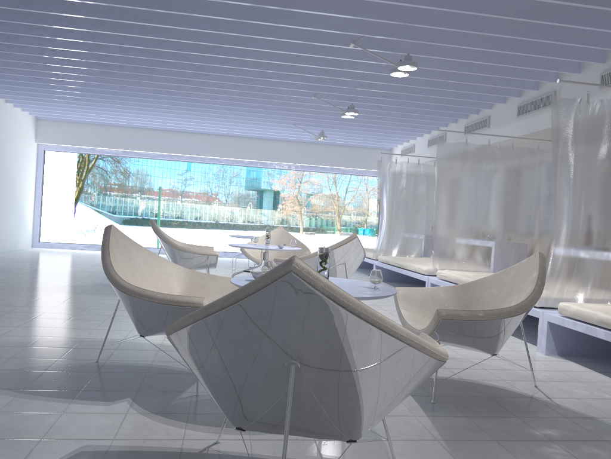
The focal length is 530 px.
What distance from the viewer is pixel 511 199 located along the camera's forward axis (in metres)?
6.13

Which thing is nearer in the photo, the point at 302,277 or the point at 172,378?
the point at 302,277

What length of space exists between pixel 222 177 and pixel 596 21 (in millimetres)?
9286

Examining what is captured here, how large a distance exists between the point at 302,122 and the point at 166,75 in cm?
316

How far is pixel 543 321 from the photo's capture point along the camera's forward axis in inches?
150

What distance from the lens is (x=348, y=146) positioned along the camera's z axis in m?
11.0

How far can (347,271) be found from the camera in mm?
5222

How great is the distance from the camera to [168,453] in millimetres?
1854

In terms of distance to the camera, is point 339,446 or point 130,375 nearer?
point 339,446

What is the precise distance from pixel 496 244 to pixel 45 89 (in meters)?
6.60

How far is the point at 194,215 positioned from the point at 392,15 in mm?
8838

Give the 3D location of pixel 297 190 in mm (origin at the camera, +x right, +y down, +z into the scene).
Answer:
(-192, -917, 12606)

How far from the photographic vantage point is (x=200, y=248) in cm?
628

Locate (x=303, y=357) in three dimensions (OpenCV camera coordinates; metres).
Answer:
(-0.01, 0.33, 1.36)

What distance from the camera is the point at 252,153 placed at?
1067 cm

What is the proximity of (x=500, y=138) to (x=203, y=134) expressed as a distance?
596 centimetres

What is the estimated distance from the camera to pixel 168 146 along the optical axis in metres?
10.4

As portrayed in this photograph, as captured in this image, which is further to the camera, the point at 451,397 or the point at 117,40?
the point at 117,40

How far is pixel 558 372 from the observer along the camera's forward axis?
10.9 feet

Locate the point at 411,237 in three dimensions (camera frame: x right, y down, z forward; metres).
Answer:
(1.66, 0.13, 8.30)

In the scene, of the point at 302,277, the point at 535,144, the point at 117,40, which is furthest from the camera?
the point at 535,144

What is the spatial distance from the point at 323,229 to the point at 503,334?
10136 mm

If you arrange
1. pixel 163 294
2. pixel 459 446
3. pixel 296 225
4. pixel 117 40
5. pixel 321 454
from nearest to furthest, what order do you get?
pixel 321 454, pixel 459 446, pixel 163 294, pixel 117 40, pixel 296 225
